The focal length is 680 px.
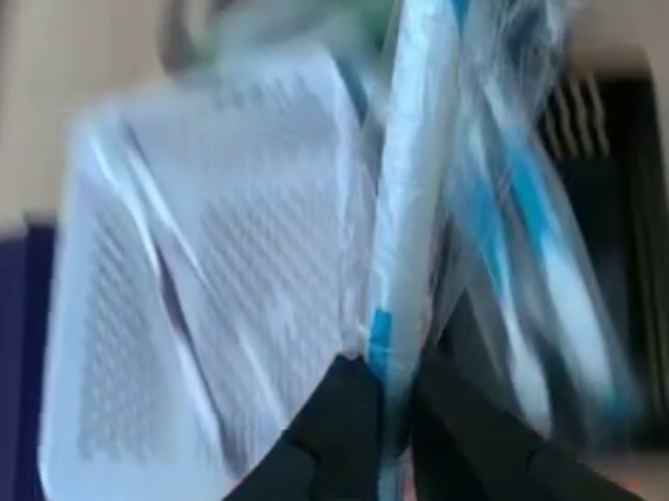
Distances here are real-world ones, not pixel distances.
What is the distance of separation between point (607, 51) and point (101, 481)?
31.3cm

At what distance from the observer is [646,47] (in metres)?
0.321

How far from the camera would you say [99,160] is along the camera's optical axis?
332 mm

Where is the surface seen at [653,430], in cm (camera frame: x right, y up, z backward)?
(11.9, -6.7, -25.2)

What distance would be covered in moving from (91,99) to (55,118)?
0.033 metres

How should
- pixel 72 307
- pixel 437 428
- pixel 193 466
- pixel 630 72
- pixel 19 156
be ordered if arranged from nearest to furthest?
pixel 437 428, pixel 630 72, pixel 72 307, pixel 193 466, pixel 19 156

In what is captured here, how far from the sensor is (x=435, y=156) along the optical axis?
9.6 cm

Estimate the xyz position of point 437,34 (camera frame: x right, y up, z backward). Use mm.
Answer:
(14, 29, -93)

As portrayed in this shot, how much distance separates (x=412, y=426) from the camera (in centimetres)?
9.1

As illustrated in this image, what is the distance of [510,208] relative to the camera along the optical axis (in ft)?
0.894

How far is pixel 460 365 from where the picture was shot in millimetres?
308

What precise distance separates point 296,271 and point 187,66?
0.118 m

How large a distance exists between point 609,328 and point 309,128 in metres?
0.169

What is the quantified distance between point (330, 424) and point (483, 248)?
0.210m

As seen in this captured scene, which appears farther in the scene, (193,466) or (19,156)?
(19,156)

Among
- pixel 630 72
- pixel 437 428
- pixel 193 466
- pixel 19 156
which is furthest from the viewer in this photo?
pixel 19 156

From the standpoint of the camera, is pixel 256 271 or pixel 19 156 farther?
pixel 19 156

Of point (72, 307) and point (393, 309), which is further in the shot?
point (72, 307)

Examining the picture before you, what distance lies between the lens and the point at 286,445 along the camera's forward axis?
0.243 feet

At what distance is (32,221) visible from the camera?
0.438m

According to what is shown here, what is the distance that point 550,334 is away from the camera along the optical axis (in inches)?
10.74

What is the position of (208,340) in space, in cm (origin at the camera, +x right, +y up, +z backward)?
(-6.1, -4.4, -33.0)

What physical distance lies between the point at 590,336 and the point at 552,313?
17mm
